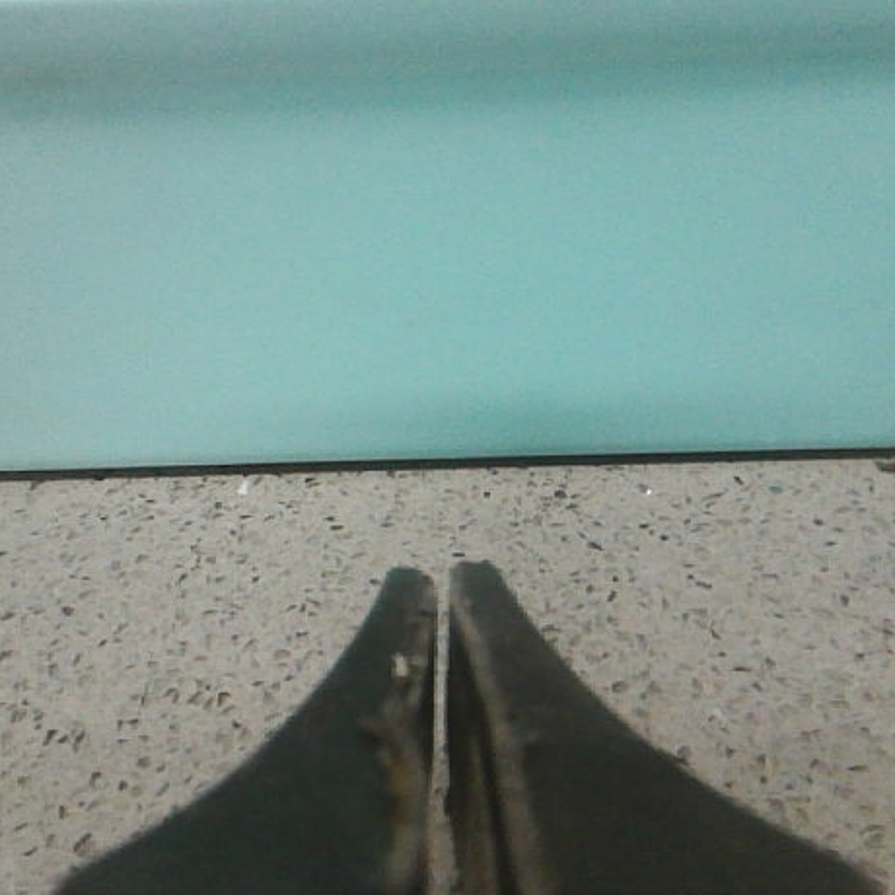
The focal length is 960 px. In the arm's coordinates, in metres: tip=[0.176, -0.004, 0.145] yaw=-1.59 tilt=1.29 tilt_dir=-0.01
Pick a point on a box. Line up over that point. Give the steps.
Box: pixel (434, 236)
Spot straight below the gripper: (425, 876)
Error right in the picture ≈ -0.001 m
Error up in the picture ≈ 0.089 m
Picture right, in the arm's axes = (cos(yaw), sin(yaw)) = (cos(-1.59), sin(-1.59)) = (-0.019, -1.000)
Picture up, in the arm's axes = (-sin(yaw), cos(yaw)) = (1.000, -0.019)
Move = error right × picture right + error up × picture up = -0.001 × (-0.019, -1.000) + 0.089 × (1.000, -0.019) = (0.089, -0.001) m
New position = tip + move = (0.176, -0.004) + (0.089, -0.001) = (0.265, -0.005) m
Length of the move = √(0.089² + (-0.001)²) = 0.089 m
Lined up before the move (within 0.02 m)? 0.089 ≥ 0.02, so no
